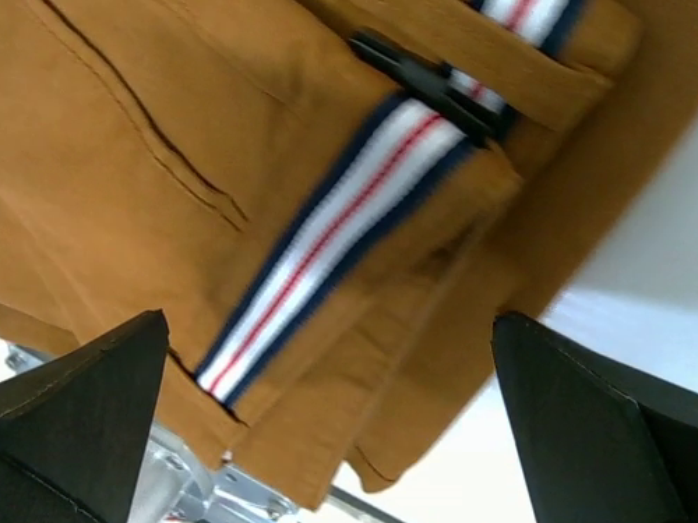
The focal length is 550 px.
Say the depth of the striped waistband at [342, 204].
12 centimeters

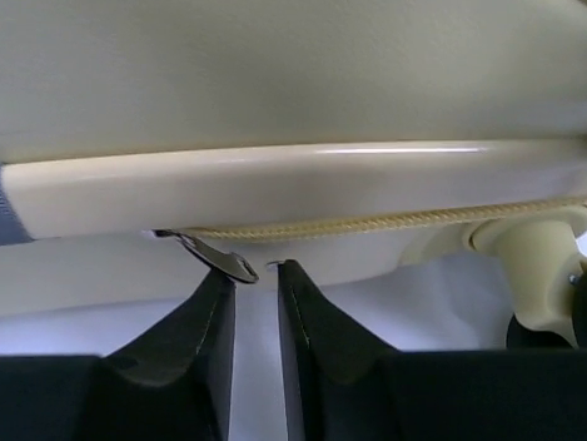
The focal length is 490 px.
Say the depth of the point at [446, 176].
9 centimeters

